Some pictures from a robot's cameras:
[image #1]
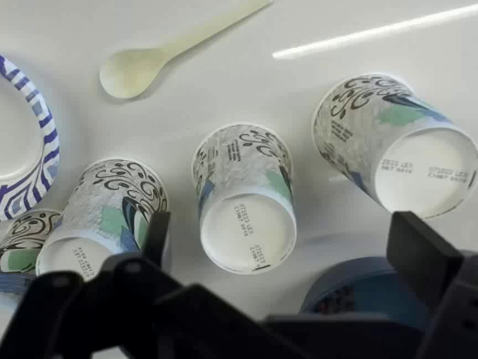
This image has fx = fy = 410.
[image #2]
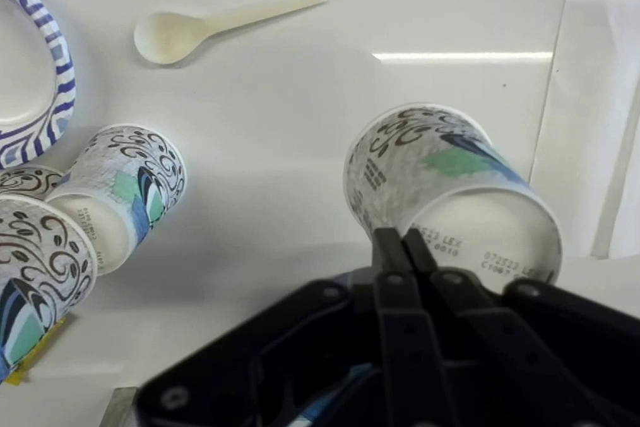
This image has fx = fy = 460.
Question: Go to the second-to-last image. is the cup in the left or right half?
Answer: Right

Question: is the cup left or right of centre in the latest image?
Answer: Left

